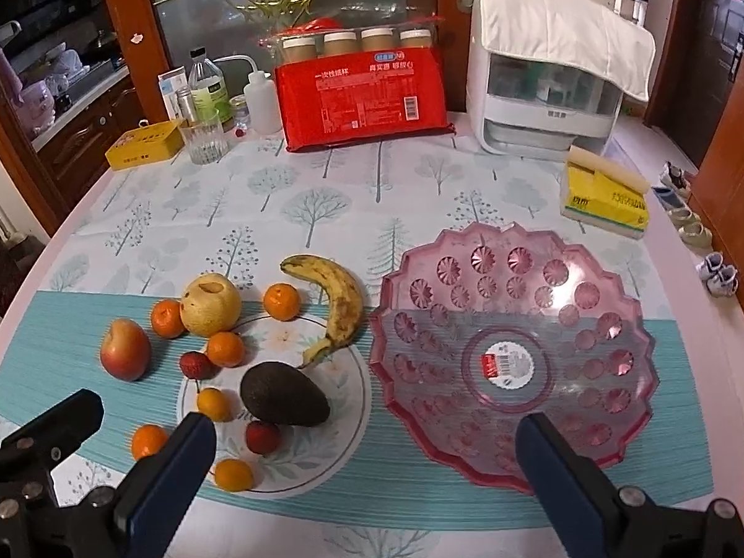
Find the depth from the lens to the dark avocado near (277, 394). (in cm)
31.5 centimeters.
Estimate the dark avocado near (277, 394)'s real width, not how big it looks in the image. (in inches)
2.1 inches.
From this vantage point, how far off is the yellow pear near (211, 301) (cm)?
36.3 centimeters.
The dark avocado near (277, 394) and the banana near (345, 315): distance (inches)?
4.4 inches.
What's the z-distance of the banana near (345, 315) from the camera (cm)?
38.4 centimeters.
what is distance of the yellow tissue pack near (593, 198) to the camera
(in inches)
17.6 inches.
